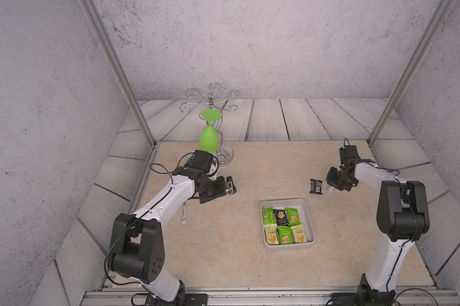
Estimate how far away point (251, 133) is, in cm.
123.9
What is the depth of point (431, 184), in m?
0.88
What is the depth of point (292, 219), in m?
0.93
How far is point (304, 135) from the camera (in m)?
1.25
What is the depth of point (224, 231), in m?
0.92
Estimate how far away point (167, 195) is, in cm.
54.8
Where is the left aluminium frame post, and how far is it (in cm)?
(127, 87), 100.2 cm
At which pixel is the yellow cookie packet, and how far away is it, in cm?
(270, 230), 88.5 cm
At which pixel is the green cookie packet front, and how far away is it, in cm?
(285, 233), 88.1 cm
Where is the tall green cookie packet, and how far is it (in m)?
(269, 218), 0.920 m
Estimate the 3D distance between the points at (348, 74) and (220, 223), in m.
0.83
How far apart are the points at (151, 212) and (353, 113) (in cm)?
102.9
